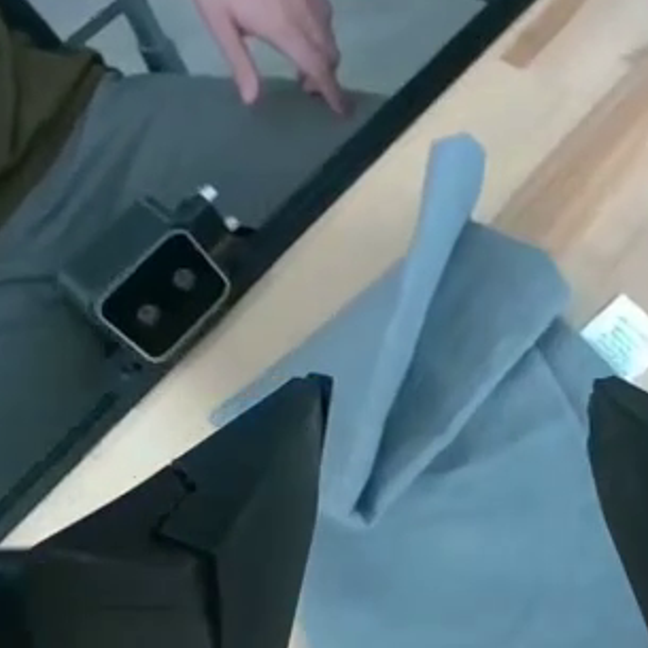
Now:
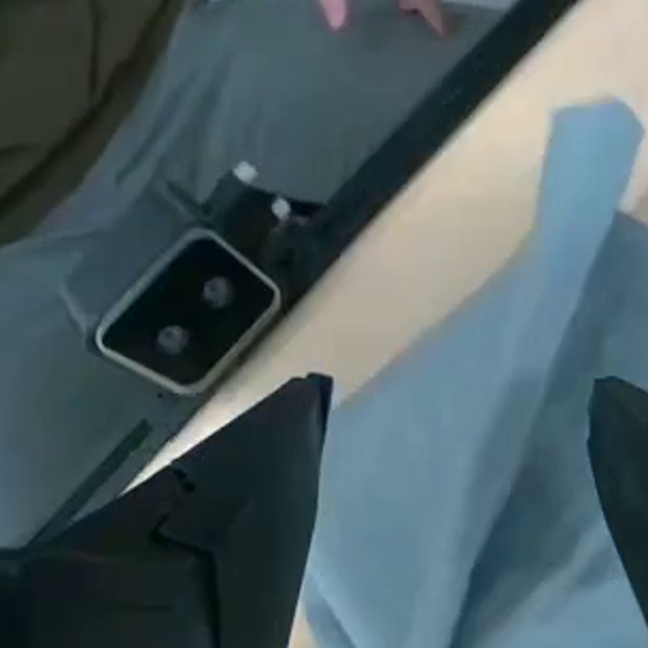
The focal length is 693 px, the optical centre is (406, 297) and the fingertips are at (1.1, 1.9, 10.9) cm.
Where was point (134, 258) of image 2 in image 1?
[127, 247]
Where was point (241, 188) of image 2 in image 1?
[205, 203]
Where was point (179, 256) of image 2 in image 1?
[160, 247]
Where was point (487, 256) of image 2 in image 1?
[381, 262]
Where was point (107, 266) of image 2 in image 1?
[104, 252]
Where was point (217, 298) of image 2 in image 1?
[184, 284]
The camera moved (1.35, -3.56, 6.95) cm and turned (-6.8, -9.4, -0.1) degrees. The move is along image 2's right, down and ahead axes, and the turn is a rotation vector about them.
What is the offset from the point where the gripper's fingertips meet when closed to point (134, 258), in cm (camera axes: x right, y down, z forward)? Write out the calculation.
Match in image 1: (127, 247)
Lens distortion: small
Without the rotation = (127, 247) rotated by (6.8, 9.4, 0.1) degrees = (249, 167)
Disparity in x = 249 - 134 = 115 px
Pixels from centre = 249 - 406 = -157 px
Depth = (focal length * move right - pixels from centre * move ahead) / disparity = (693 * 1.35 - (-157) * 6.95) / 115 = (935.55 - (-1091.15)) / 115 = 2026.7 / 115 = 17.6 cm
Right of the camera = (x - centre x) * depth / focal length = (134 - 406) * 17.6 / 693 = -6.9 cm
Down from the camera = (y - centre y) * depth / focal length = (258 - 297) * 17.6 / 693 = -1.0 cm
Offset = (right, down, depth) - fingertips = (-6.9, -1.0, 17.6) - (1.1, 1.9, 10.9) = (-8.0, -2.9, 6.7) cm
Between the fingers? no
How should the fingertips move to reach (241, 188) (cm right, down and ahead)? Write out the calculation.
Match in image 1: (205, 203)
Lens distortion: small
Without the rotation = (205, 203) rotated by (6.8, 9.4, 0.1) degrees = (321, 122)
Disparity in x = 321 - 241 = 80 px
Pixels from centre = 321 - 406 = -85 px
Depth = (focal length * move right - pixels from centre * move ahead) / disparity = (693 * 1.35 - (-85) * 6.95) / 80 = (935.55 - (-590.75)) / 80 = 1526.3 / 80 = 19.1 cm
Right of the camera = (x - centre x) * depth / focal length = (241 - 406) * 19.1 / 693 = -4.5 cm
Down from the camera = (y - centre y) * depth / focal length = (188 - 297) * 19.1 / 693 = -3.0 cm
Offset = (right, down, depth) - fingertips = (-4.5, -3.0, 19.1) - (1.1, 1.9, 10.9) = (-5.6, -4.9, 8.2) cm
Between the fingers? no
